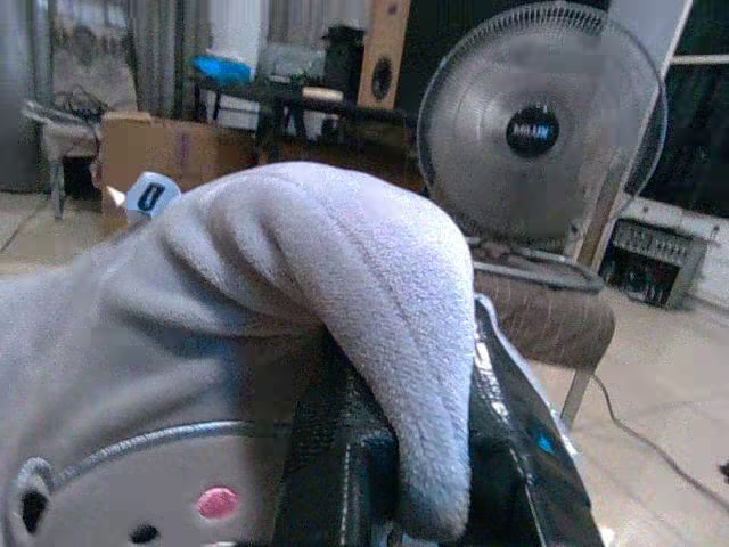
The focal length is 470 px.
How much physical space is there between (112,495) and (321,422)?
0.198 feet

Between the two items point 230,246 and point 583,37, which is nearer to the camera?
point 230,246

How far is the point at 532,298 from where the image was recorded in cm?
88.5

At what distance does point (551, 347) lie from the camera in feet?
2.909

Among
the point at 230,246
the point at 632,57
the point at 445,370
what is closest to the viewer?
the point at 445,370

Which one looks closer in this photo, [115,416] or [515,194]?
[115,416]

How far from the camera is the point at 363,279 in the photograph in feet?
0.209

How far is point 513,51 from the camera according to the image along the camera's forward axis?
910 mm

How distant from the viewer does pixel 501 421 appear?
0.062 metres

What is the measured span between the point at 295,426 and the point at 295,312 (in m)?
0.022

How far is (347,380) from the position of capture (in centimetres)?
6.6

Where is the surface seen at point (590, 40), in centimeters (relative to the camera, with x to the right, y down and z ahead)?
(43.0, -44.7, 89.4)

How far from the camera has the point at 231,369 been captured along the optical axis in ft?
0.312

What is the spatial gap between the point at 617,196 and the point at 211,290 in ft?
3.410

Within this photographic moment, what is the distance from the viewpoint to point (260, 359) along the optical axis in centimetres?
9.6

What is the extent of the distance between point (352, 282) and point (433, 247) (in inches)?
0.51

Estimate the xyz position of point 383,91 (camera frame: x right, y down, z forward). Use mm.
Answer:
(42, -486, 1251)

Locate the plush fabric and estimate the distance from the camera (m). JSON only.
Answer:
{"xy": [377, 342], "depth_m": 0.062}
